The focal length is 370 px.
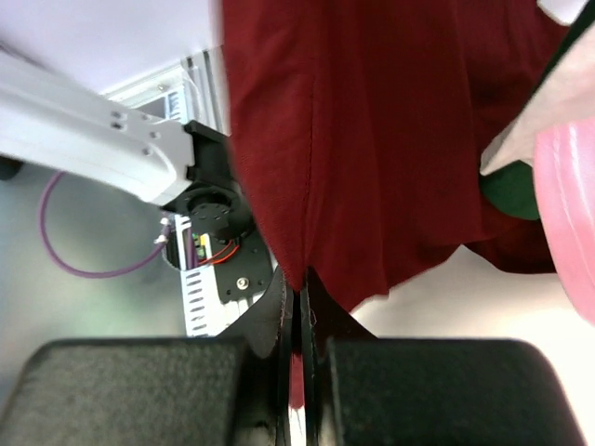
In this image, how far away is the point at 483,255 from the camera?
1.189 feet

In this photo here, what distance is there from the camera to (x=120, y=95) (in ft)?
1.99

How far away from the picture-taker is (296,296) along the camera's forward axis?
110 mm

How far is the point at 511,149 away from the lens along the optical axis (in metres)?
0.21

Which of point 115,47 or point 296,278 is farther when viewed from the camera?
point 115,47

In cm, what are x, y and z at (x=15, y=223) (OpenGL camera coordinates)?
(-45.5, 0.6, -57.2)

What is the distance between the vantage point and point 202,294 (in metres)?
0.44

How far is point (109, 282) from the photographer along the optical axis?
48.7cm

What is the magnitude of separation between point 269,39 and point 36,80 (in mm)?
184

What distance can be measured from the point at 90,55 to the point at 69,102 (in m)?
0.39

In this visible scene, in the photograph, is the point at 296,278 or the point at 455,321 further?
the point at 455,321

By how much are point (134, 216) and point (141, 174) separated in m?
0.25

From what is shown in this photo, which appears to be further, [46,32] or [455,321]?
[46,32]

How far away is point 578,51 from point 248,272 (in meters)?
0.35

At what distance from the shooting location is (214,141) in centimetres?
34.3

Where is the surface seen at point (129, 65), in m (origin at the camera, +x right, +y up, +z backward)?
(-0.276, 0.260, -0.581)

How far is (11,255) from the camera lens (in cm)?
55.1

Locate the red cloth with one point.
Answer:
(371, 138)
